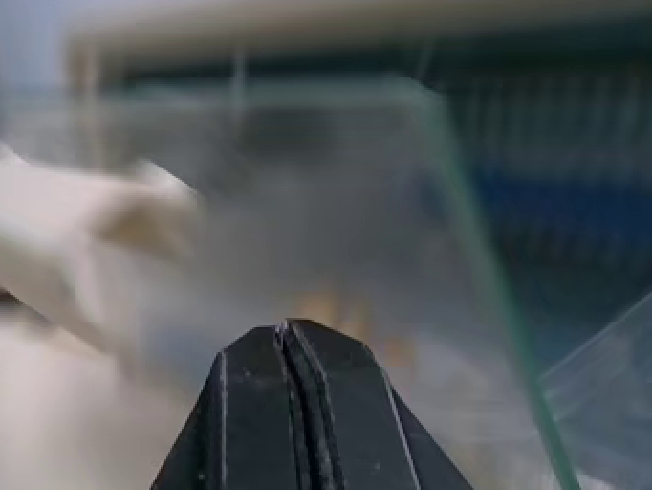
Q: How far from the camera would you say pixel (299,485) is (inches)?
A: 2.5 inches
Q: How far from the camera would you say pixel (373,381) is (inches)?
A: 3.0 inches
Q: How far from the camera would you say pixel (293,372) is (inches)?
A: 3.1 inches
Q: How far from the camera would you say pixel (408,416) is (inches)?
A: 2.9 inches
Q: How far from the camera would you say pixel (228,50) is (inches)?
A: 9.6 inches
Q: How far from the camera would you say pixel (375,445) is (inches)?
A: 2.7 inches
